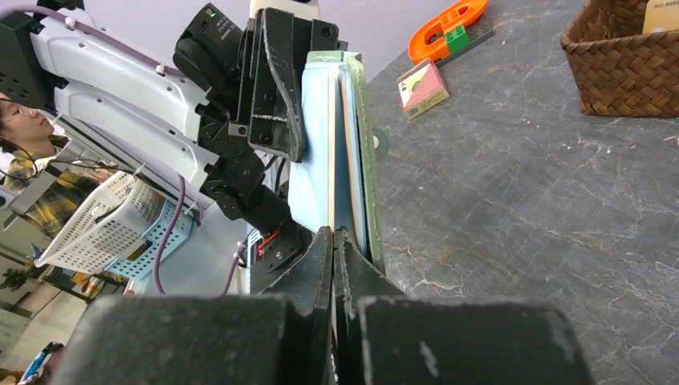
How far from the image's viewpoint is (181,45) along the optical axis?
0.992 ft

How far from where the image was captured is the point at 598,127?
305 mm

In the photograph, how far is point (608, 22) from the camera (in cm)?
31.6

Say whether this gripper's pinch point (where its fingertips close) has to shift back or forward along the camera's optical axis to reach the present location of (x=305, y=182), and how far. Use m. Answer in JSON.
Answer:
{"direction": "forward", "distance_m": 0.058}

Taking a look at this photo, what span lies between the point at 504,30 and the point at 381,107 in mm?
214

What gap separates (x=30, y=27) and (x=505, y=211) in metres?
0.487

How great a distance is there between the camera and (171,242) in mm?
810

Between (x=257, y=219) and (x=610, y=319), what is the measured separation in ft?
1.382

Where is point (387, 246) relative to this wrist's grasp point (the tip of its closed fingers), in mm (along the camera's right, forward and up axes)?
(56, 234, -42)

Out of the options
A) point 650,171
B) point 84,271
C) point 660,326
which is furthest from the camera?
point 84,271

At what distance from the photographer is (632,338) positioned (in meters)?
0.205

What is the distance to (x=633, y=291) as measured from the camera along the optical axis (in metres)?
0.218

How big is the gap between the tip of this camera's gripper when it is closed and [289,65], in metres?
0.140

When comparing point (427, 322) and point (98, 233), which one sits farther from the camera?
point (98, 233)

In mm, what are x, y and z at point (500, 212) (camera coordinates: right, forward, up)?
(150, 317, -17)

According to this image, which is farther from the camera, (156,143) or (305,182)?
(156,143)

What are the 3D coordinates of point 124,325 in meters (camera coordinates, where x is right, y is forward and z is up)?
(-0.020, 0.032, -0.012)

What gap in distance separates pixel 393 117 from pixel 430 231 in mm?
252

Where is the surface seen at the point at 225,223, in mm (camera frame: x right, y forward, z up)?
(-236, 725, -62)

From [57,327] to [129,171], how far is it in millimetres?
4123

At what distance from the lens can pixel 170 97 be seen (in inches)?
14.45

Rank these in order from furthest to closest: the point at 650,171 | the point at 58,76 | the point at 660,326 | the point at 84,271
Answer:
1. the point at 84,271
2. the point at 58,76
3. the point at 650,171
4. the point at 660,326

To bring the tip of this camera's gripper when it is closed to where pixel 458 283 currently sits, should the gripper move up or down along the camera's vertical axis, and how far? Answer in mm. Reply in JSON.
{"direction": "down", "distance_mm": 61}

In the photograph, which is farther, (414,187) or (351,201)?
(414,187)

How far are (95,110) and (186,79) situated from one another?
133 millimetres

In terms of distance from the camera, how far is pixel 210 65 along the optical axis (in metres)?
0.315

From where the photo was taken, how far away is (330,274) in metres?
0.093
